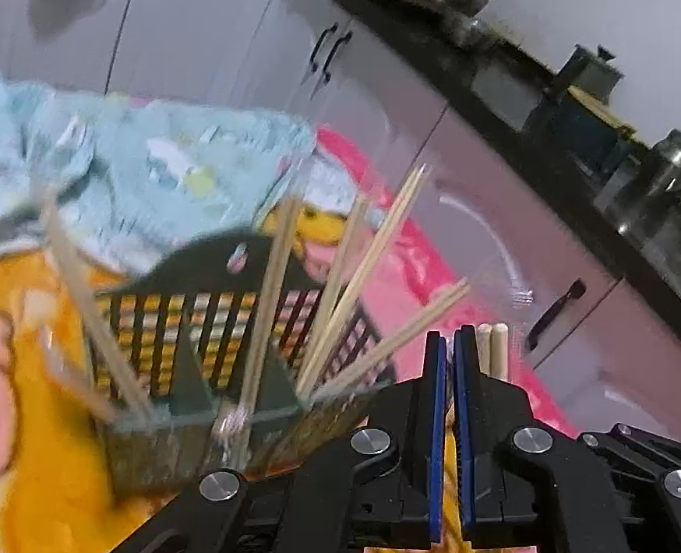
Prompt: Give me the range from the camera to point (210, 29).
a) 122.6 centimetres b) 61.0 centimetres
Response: a

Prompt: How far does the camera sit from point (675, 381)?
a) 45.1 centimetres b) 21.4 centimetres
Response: a

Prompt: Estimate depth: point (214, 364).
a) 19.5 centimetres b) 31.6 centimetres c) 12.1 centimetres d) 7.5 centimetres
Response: b

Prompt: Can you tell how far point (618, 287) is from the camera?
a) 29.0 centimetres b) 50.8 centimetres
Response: b

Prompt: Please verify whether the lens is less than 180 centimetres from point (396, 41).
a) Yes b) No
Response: a

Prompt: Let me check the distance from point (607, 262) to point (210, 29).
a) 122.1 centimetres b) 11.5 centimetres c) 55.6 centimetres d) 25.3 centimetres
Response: a

